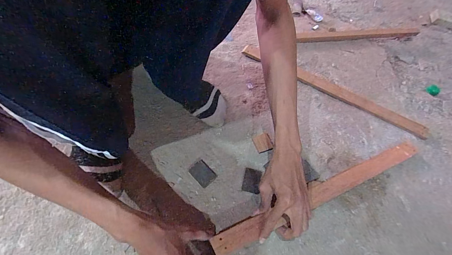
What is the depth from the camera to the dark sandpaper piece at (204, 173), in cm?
47.4
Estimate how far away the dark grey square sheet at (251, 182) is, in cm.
47.6
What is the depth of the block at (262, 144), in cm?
52.0
